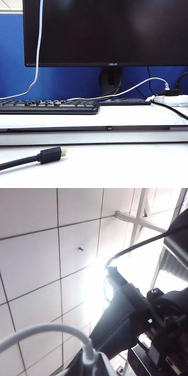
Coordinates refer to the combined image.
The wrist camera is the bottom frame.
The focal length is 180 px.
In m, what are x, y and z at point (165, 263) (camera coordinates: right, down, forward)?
(0.645, -0.168, 1.617)

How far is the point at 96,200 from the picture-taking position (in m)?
1.46

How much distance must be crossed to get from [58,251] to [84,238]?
0.868 feet

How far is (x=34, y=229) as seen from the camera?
123.7 cm

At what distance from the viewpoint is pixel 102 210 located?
1553 mm

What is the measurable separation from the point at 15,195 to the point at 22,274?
1.722ft

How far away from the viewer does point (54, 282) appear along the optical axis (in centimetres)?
158.8

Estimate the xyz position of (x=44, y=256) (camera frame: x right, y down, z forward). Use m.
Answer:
(-0.367, -0.192, 1.398)

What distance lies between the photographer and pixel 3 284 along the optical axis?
1290mm

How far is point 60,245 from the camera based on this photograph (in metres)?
1.44

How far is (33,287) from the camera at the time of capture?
4.830 feet

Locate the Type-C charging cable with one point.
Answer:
(36, 330)

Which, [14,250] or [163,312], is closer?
[163,312]

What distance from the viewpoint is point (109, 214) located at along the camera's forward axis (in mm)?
1634

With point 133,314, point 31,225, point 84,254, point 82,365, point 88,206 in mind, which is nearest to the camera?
point 82,365

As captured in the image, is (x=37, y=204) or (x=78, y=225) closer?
(x=37, y=204)

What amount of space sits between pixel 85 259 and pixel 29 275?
524 mm

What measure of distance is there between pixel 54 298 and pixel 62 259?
15.06 inches
